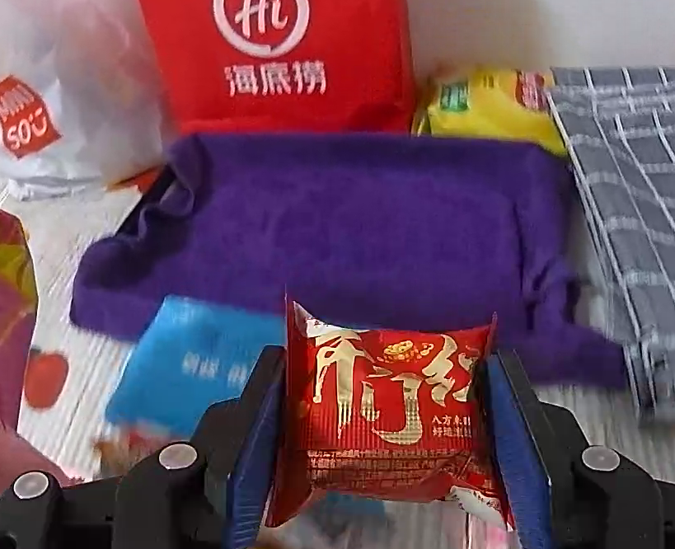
- Estimate the camera's range to the point at (461,401). Use inches.
- Roughly 4.2 inches
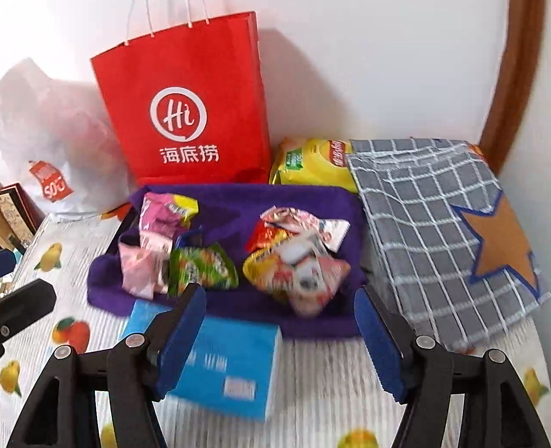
- Estimate the camera's range to the point at (112,232). Use inches.
- Roughly 15.3 inches
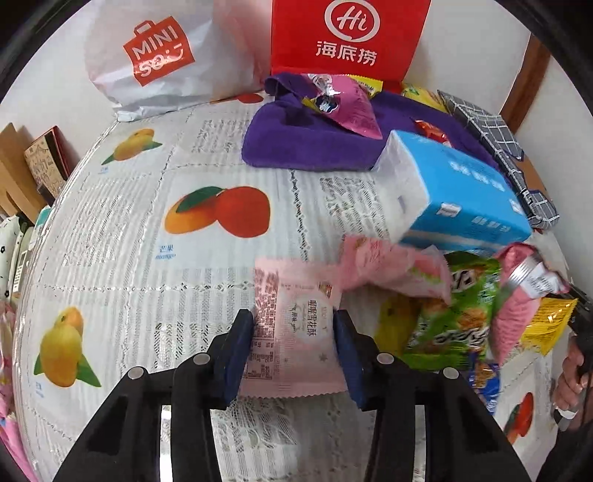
- Estimate the camera's range to the point at (106,303). Use inches.
- Roughly 4.6 inches
